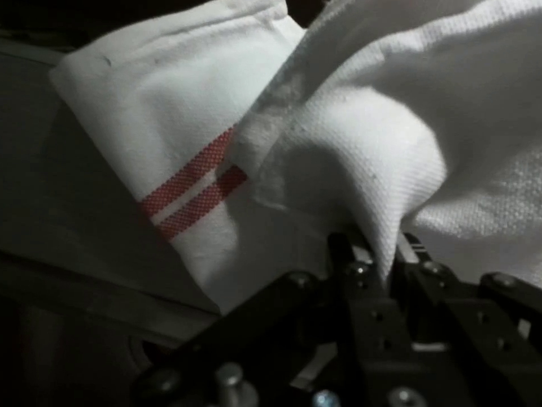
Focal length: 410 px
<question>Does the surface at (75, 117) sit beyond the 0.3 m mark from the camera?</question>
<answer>No</answer>
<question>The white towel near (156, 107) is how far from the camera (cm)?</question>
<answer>~18.2 cm</answer>
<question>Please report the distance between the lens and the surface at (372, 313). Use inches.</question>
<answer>~3.8 in</answer>
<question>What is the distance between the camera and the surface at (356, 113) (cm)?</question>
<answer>~13.8 cm</answer>
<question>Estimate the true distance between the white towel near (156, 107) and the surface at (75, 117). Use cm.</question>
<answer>~3.9 cm</answer>
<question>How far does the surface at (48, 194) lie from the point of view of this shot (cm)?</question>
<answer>~22.6 cm</answer>
